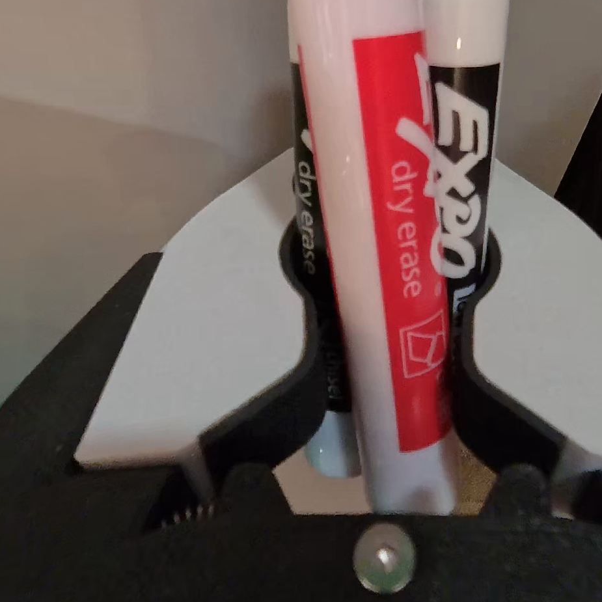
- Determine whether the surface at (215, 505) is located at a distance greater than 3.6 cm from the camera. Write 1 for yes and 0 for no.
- 1
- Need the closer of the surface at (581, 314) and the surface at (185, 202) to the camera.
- Of the surface at (185, 202) and the surface at (581, 314), the one nearer the lens is the surface at (581, 314).
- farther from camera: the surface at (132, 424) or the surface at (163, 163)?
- Comparing the surface at (132, 424) with the surface at (163, 163), the object at greater depth is the surface at (163, 163).
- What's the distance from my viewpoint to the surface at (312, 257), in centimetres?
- The surface at (312, 257) lies at roughly 9.1 cm from the camera.
